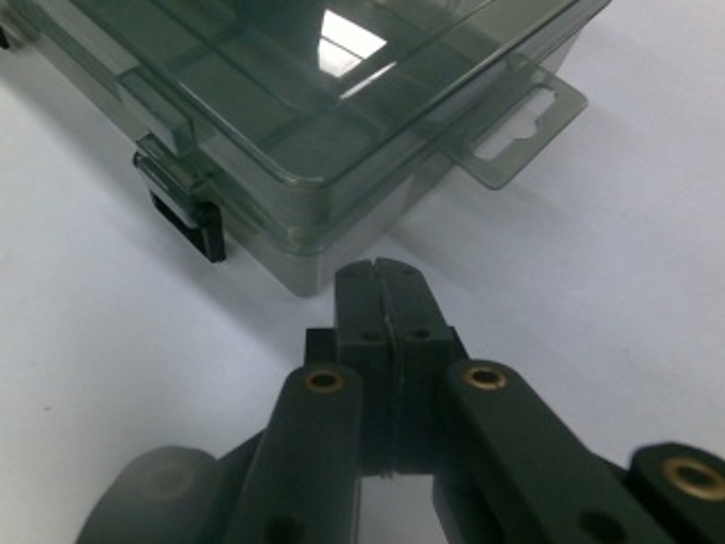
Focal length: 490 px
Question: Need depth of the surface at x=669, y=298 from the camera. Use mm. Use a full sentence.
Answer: The surface at x=669, y=298 appears at a camera distance of 147 millimetres.

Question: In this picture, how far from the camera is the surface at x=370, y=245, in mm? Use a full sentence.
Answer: Seen from the camera, the surface at x=370, y=245 lies at a depth of 143 millimetres.

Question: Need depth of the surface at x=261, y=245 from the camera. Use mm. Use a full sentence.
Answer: The estimated depth of the surface at x=261, y=245 from the camera is 123 millimetres.

